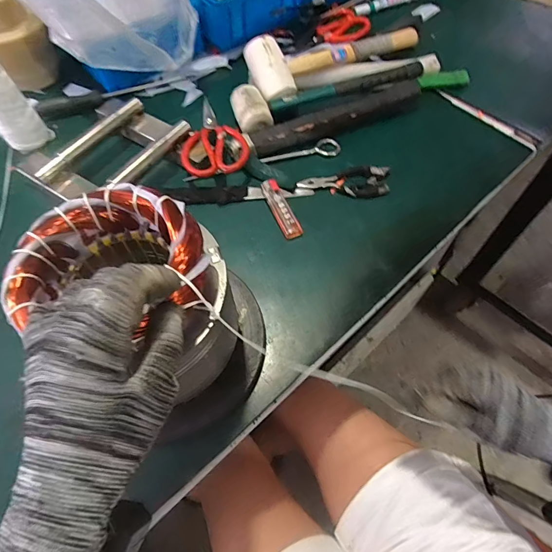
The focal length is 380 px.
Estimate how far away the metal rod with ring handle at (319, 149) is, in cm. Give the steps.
Edges: (260, 159), (340, 152)
Actual size across the view ≈ 11.4 cm
Size in the image = √((340 − 260)² + (159 − 152)²) = 80 px
Depth = focal length × actual size ÷ size in the image = 380 × 11.4 ÷ 80 = 54.1 cm
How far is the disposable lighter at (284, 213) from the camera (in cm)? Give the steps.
Edges: (266, 180), (296, 238)
Actual size across the view ≈ 8.3 cm
Size in the image = √((296 − 266)² + (238 − 180)²) = 65 px
Depth = focal length × actual size ÷ size in the image = 380 × 8.3 ÷ 65 = 48.5 cm
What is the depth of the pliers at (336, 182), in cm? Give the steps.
Edges: (294, 188), (389, 188)
Actual size across the view ≈ 12.6 cm
Size in the image = 389 − 294 = 95 px
Depth = focal length × actual size ÷ size in the image = 380 × 12.6 ÷ 95 = 50.4 cm
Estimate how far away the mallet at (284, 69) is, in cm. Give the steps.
Edges: (257, 88), (414, 27)
Actual size across the view ≈ 26.0 cm
Size in the image = √((414 − 257)² + (88 − 27)²) = 168 px
Depth = focal length × actual size ÷ size in the image = 380 × 26.0 ÷ 168 = 58.8 cm
